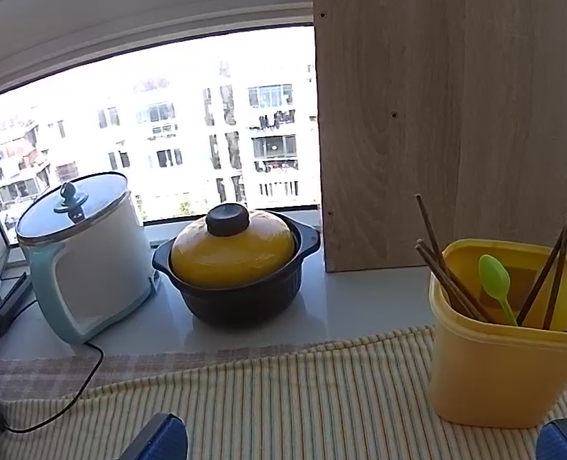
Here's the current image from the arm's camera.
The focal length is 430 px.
Query: Tell me the distance between the camera and the point at (467, 213). No need to be exact.
Result: ~50 cm
Query: In this picture, how far from the camera is the point at (7, 423)? No need to be exact.
Result: ~37 cm
Query: Now determine: the point at (148, 211) or the point at (524, 200), which is farther from the camera?
Result: The point at (148, 211)
Query: Quick one: depth of the point at (59, 47)? No need to be exact.
Result: ~44 cm
